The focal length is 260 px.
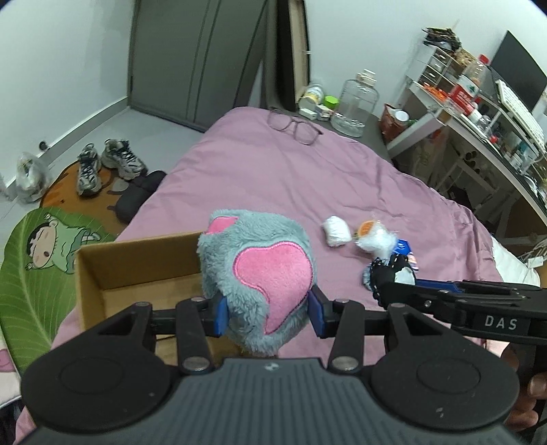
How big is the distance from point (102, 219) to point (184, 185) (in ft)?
2.087

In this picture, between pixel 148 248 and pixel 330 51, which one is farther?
pixel 330 51

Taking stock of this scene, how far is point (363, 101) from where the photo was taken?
2.275 ft

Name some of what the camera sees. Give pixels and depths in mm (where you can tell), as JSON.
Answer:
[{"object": "cardboard box", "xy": [137, 270], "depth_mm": 249}, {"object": "floor mat", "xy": [31, 260]}, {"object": "bed", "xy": [274, 178], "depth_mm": 467}, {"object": "grey plush toy", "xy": [260, 274], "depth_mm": 130}]

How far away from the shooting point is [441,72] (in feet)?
2.141

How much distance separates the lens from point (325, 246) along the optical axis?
0.405 m

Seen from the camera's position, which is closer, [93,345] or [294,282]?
[93,345]

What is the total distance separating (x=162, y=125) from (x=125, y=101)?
1.131 ft

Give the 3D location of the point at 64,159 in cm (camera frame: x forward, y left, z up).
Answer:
(90.6, 101.1, 33.6)

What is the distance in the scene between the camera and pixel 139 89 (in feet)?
3.965

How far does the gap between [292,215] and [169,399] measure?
0.391 meters

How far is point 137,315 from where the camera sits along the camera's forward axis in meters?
0.082

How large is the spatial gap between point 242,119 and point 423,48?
81.3 cm

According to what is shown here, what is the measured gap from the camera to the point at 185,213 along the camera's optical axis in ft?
1.194

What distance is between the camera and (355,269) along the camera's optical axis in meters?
0.393

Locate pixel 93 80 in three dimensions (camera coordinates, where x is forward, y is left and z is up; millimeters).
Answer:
(900, 912, 753)

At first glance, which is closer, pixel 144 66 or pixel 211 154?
pixel 211 154

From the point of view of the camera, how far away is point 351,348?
67 millimetres
